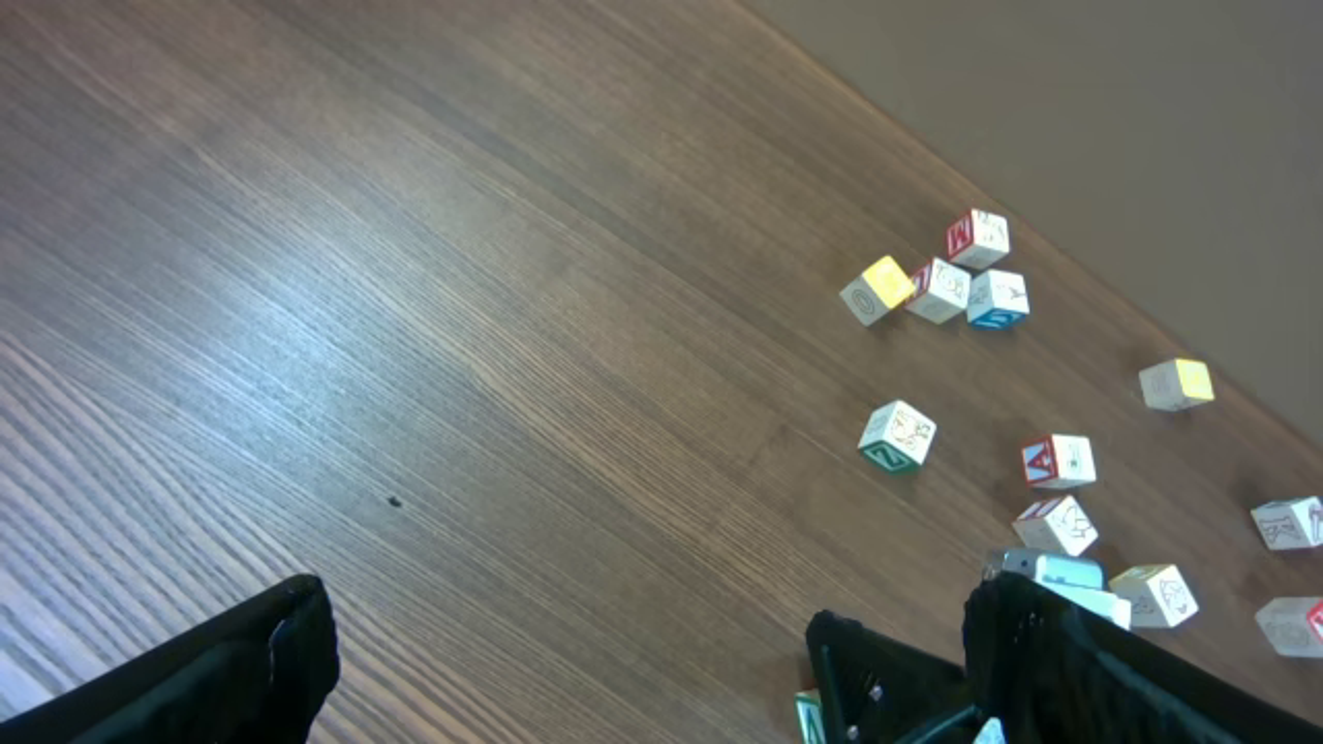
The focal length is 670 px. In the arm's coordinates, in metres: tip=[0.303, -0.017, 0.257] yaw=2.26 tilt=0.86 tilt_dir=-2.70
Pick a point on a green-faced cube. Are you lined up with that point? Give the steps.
Green-faced cube: at (902, 430)
Going straight down, the gripper lands at: (510, 627)
Offset right in the image: about 0.221 m
Offset up in the image: about 0.114 m
Image right, in the arm's axes = (cos(yaw), sin(yaw)) = (cos(2.26), sin(2.26)) = (-0.636, 0.772)
Image up, in the arm's axes = (-sin(yaw), cos(yaw)) = (-0.772, -0.636)
Move = offset right * image right + offset up * image up = 0.221 * (-0.636, 0.772) + 0.114 * (-0.772, -0.636) = (-0.229, 0.098) m
Goal = tip + move = (0.303, -0.017) + (-0.229, 0.098) = (0.074, 0.081) m
Distance to move = sqrt((-0.229)^2 + 0.098^2) = 0.249 m
Lined up (within 0.02 m)? 0.249 >= 0.02, so no
